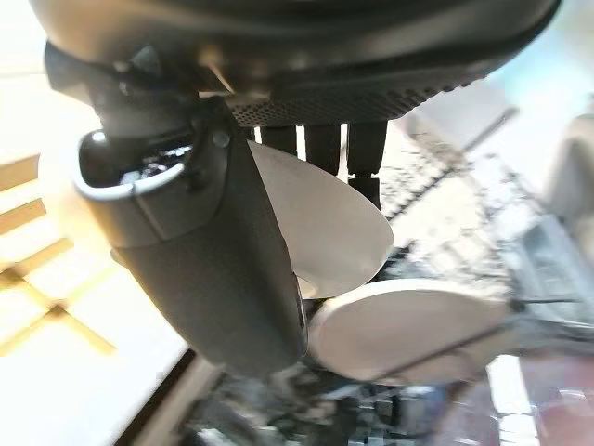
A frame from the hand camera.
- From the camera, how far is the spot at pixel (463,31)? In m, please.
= 0.043
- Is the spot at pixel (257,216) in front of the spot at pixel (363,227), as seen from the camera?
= Yes
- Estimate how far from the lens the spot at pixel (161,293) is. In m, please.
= 0.066
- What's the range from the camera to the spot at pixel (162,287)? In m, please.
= 0.065
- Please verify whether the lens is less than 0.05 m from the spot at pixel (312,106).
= No
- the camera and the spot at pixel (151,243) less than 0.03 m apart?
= No
